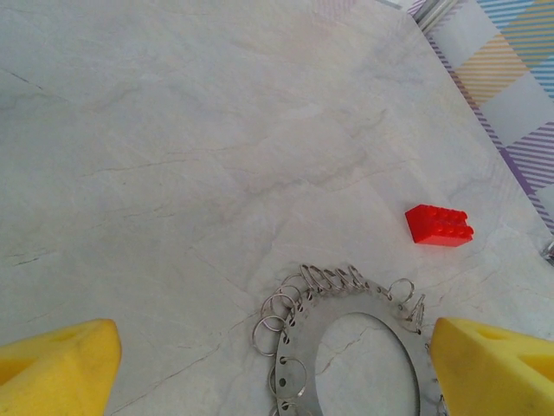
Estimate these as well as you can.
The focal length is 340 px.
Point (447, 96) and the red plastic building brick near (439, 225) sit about 31 centimetres from each other.
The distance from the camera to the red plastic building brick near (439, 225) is 30 centimetres.
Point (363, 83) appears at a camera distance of 40 centimetres.
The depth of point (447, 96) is 52 centimetres.
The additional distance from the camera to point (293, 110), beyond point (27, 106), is 12 centimetres.
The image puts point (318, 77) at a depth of 36 centimetres.
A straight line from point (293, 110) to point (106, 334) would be 26 centimetres long.
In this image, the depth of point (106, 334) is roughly 9 centimetres.
